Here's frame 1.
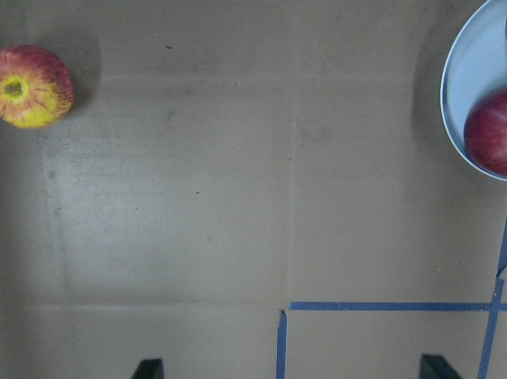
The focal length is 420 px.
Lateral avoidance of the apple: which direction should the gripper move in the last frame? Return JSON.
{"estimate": "right"}

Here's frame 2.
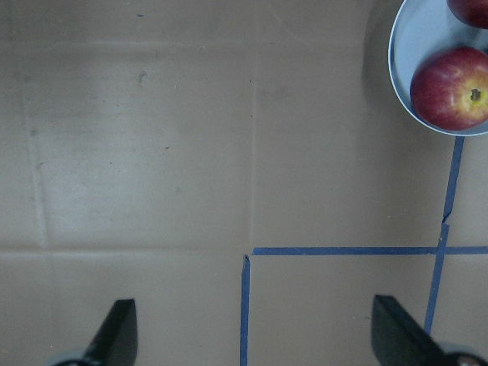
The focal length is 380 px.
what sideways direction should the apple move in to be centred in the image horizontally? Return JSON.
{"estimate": "left"}

